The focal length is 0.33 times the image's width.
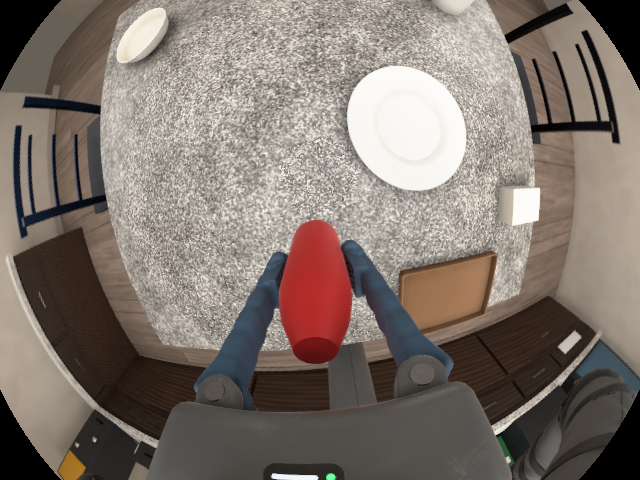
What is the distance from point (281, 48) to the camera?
27.5 cm

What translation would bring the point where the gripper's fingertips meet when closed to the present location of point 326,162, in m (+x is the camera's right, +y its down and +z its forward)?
(0.014, -0.151, 0.168)

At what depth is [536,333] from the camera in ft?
3.408

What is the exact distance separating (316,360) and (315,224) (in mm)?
119

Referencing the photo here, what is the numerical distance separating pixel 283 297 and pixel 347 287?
3.5 cm

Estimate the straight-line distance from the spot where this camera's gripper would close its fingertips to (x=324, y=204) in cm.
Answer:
20.6

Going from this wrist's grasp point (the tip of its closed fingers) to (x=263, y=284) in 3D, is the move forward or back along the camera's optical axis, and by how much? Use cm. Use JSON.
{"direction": "back", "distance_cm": 3.8}

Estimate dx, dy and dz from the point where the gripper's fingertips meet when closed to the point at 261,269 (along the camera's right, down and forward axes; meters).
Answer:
(-0.111, 0.037, 0.225)

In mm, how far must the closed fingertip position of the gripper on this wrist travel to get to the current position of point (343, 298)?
75

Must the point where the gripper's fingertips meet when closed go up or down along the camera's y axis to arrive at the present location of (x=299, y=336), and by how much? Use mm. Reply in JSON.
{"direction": "down", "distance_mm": 21}

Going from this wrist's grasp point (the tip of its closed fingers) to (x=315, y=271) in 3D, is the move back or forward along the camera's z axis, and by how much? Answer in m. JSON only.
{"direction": "back", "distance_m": 0.065}

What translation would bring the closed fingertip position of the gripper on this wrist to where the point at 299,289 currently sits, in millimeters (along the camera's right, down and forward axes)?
(-7, 4, -74)

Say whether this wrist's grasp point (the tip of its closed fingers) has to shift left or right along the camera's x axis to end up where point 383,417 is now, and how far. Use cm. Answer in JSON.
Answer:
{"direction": "right", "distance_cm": 1.9}

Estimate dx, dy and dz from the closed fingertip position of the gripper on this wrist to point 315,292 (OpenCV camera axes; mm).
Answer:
(1, 5, -78)

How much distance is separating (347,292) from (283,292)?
3.4 cm

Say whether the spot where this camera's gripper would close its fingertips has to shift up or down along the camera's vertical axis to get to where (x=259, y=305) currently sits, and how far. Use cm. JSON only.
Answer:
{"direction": "down", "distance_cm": 1.9}

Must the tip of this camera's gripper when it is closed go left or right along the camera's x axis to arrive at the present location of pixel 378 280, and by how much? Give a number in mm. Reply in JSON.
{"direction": "right", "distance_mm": 37}

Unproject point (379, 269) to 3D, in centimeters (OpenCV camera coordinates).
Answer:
(11.6, 5.8, 40.2)

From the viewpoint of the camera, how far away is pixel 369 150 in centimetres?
32.2

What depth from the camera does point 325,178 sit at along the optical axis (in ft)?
1.153
